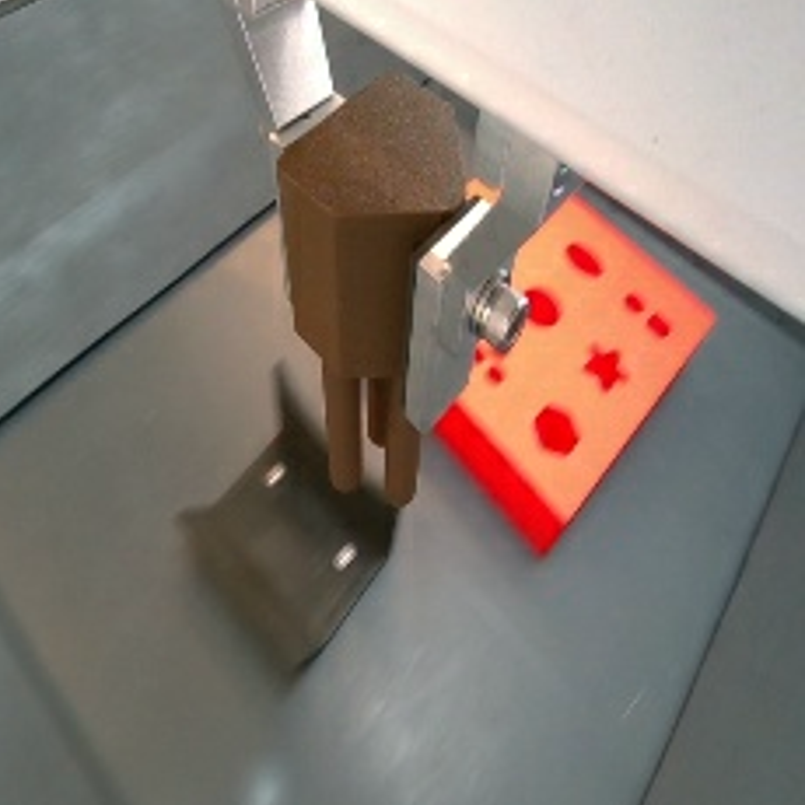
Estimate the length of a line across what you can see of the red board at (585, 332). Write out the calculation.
Actual size ≈ 23.6 cm
Edge pixels: (480, 477), (643, 253)
Size in the image = √((643 − 480)² + (477 − 253)²) = 277 px
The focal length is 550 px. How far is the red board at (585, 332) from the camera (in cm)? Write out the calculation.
Distance from the camera = focal length × actual size ÷ size in the image = 550 × 23.6 ÷ 277 = 46.9 cm
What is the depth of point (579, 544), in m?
0.44
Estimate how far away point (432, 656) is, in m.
0.40
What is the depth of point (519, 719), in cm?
38.2
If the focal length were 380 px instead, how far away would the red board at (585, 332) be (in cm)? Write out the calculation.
Distance from the camera = focal length × actual size ÷ size in the image = 380 × 23.6 ÷ 277 = 32.4 cm
